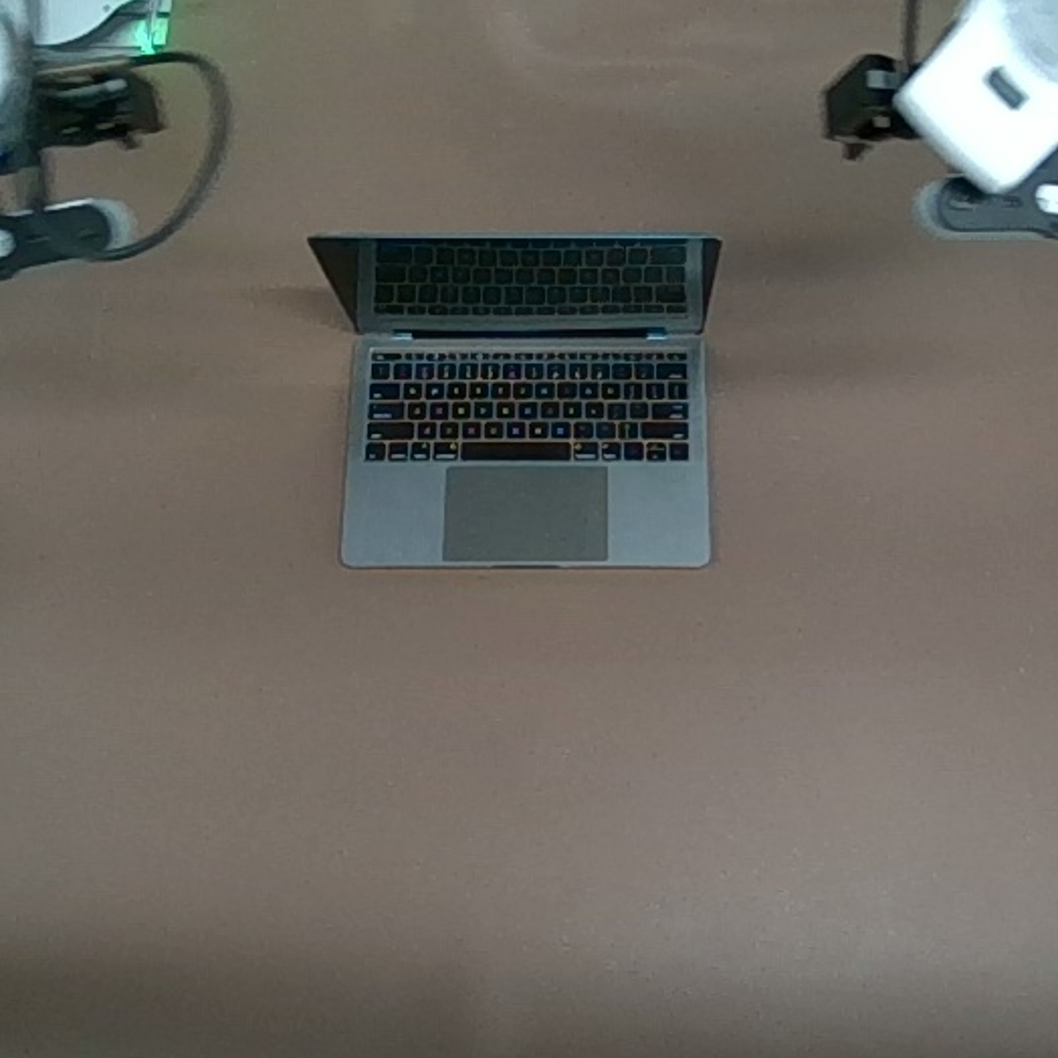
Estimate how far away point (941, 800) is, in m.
1.03
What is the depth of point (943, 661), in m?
1.07
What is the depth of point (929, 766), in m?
1.04
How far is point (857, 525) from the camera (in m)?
1.11
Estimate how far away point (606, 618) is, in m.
1.08
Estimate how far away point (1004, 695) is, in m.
1.06
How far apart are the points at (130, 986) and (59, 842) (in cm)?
12.3
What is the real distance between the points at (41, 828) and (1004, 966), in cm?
74.7
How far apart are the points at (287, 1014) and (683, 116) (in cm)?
84.0
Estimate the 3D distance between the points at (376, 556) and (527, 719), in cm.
18.4
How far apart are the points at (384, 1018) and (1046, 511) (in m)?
0.67
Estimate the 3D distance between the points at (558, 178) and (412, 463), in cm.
30.9
